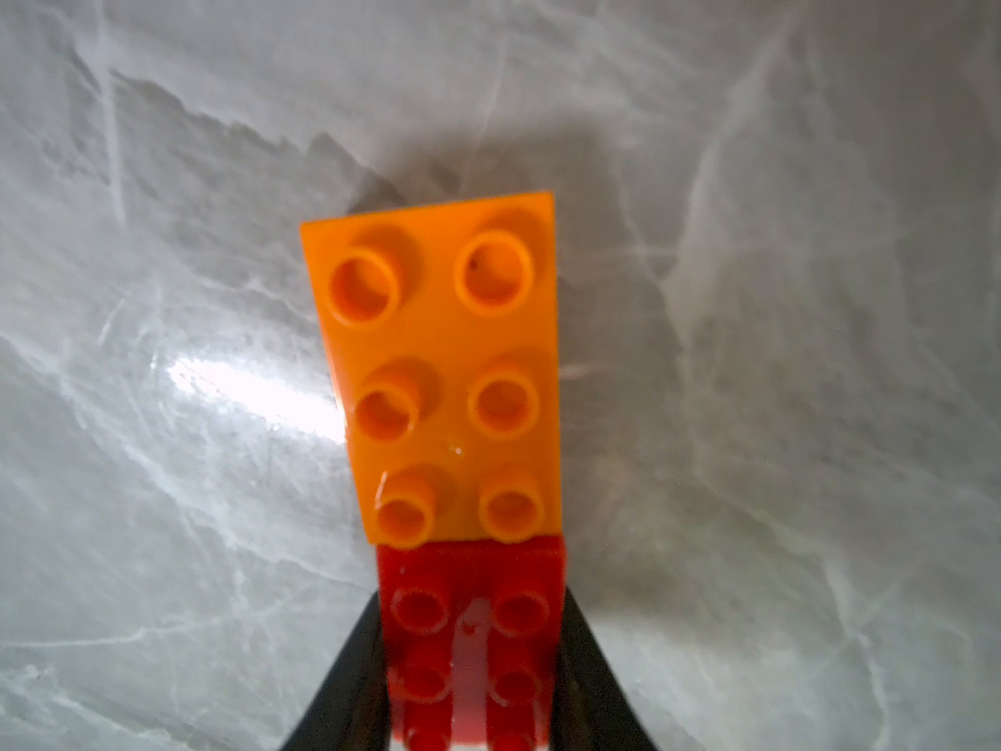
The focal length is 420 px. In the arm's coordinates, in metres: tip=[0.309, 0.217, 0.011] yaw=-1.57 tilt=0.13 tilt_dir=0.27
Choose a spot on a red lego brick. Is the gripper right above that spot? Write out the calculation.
Red lego brick: at (470, 598)
Going straight down, the gripper lands at: (456, 614)
Error right in the image ~ 0.003 m
Error up in the image ~ 0.023 m
Image right, in the arm's axes = (cos(yaw), sin(yaw)) = (cos(-1.57), sin(-1.57)) = (0.001, -1.000)
Image up, in the arm's axes = (-sin(yaw), cos(yaw)) = (1.000, 0.001)
Move = error right * image right + error up * image up = 0.003 * (0.001, -1.000) + 0.023 * (1.000, 0.001) = (0.023, -0.003) m
Target = tip + move = (0.309, 0.217) + (0.023, -0.003) = (0.332, 0.214) m
Length of the move = sqrt(0.023**2 + (-0.003)**2) = 0.023 m
Lined up (within 0.02 m)? 0.023 >= 0.02, so no
